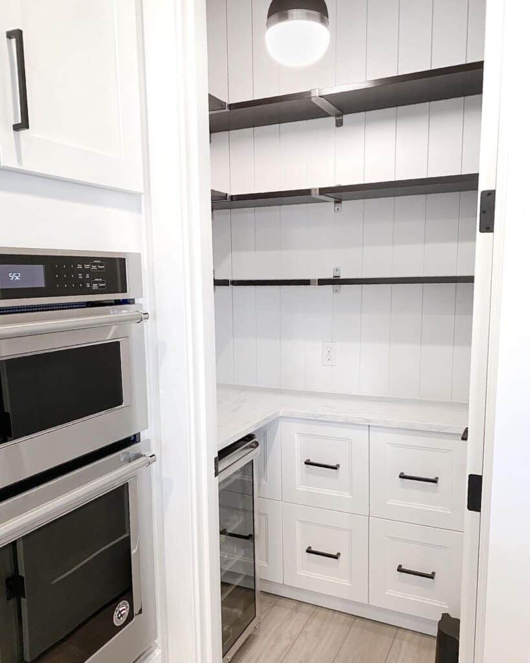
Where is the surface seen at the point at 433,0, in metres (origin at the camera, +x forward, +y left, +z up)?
(2.20, -0.70, 1.37)

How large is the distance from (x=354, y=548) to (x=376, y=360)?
0.84 m

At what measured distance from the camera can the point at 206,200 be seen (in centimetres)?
133

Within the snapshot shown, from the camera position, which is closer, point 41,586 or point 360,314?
point 41,586

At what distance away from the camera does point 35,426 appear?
0.99m

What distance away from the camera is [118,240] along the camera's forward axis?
124cm

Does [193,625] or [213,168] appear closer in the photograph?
[193,625]

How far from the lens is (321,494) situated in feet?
7.66

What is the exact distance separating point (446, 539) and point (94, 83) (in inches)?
78.9

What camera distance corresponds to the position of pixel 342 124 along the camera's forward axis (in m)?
2.44

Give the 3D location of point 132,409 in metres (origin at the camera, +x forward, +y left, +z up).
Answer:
(1.25, 0.31, -0.18)

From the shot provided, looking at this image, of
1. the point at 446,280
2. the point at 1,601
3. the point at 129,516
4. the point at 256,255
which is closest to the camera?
the point at 1,601

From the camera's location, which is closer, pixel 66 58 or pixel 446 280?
pixel 66 58

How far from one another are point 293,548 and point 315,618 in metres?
0.31

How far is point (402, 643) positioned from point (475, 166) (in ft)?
6.58

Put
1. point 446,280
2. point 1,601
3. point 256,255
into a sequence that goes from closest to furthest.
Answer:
point 1,601 → point 446,280 → point 256,255

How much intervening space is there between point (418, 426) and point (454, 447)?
16cm

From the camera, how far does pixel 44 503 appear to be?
1.01 meters

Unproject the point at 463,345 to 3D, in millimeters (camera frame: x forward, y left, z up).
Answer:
(2348, -878, -62)

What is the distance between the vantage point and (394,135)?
235 centimetres

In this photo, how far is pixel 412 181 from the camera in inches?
81.7

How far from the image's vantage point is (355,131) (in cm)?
242

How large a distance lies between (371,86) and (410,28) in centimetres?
44
